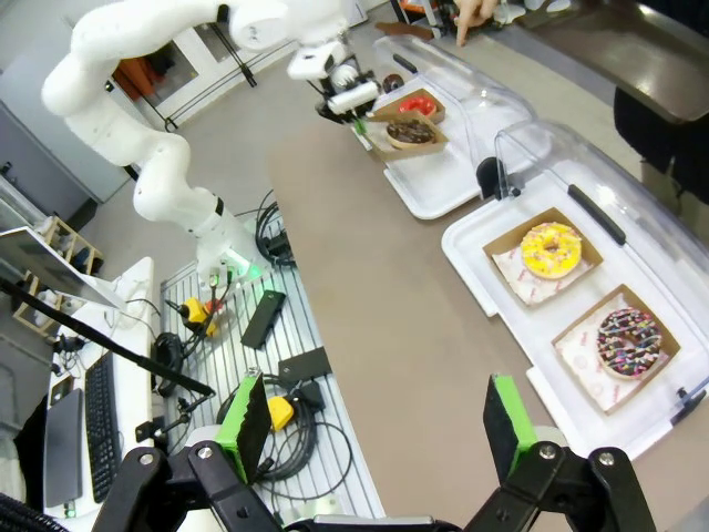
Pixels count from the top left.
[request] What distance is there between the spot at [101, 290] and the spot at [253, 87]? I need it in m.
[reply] about 3.383 m
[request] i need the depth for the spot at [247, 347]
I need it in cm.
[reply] about 93.1 cm
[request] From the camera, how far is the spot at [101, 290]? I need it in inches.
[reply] about 36.7 in
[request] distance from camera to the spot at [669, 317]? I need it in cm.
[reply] about 44.3 cm
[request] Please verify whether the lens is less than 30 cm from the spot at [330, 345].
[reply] no
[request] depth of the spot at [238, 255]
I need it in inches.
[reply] about 40.0 in
